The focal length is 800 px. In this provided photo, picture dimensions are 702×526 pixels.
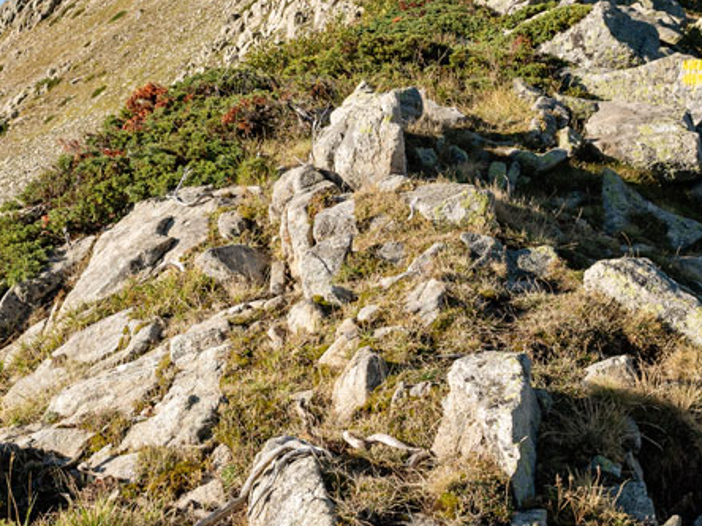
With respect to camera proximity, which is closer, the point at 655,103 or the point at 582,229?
the point at 582,229

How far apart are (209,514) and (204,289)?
4498 mm

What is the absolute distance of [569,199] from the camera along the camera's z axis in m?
12.6

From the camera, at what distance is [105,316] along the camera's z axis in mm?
11313

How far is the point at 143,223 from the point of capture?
12901mm

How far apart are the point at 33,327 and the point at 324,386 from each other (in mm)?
6684

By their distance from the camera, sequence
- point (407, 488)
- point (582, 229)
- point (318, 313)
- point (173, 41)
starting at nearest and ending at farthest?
1. point (407, 488)
2. point (318, 313)
3. point (582, 229)
4. point (173, 41)

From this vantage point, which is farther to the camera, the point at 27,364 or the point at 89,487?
the point at 27,364

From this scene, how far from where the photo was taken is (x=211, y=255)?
10.9 m

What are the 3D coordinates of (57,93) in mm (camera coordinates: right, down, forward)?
(-15793, -9084, 41934)

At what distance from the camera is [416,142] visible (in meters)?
12.2

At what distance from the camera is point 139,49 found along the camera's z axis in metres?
44.2

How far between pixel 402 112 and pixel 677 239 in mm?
4532

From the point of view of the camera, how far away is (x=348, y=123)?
1184 cm

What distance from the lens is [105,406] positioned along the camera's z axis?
882cm

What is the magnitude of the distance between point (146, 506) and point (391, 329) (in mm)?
2937

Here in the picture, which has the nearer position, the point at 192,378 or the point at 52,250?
the point at 192,378

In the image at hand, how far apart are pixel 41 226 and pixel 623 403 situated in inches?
432

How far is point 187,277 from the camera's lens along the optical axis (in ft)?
36.0

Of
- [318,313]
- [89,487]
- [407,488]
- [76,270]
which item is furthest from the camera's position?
[76,270]

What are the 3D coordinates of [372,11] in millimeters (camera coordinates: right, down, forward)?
(572, -7449, 23694)

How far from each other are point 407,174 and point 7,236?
7.80 m

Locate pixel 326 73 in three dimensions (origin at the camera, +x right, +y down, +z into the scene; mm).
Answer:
(-570, -4100, 17213)
